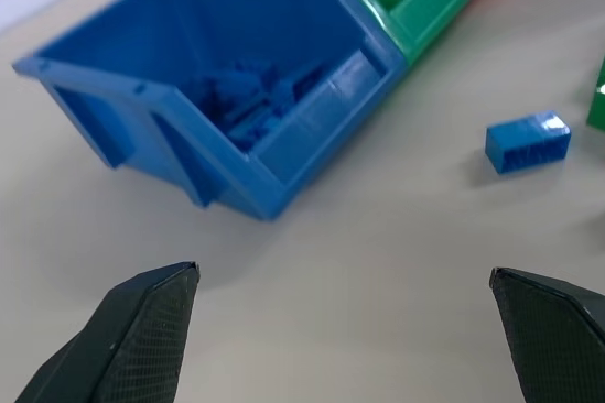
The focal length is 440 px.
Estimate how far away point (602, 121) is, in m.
0.208
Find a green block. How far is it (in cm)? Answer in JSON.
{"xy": [411, 13], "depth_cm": 24.0}
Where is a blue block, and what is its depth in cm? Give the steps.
Pixel: (533, 140)
Opposite edges: (521, 118), (534, 165)
Apparent size = sqrt((534 - 521)^2 + (165 - 118)^2) = 49 px
True size ≈ 2.3 cm
Distance = focal length * true size / apparent size = 440 * 2.3 / 49 = 20.7 cm
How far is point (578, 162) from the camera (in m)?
0.203
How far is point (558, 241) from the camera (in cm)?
17.8
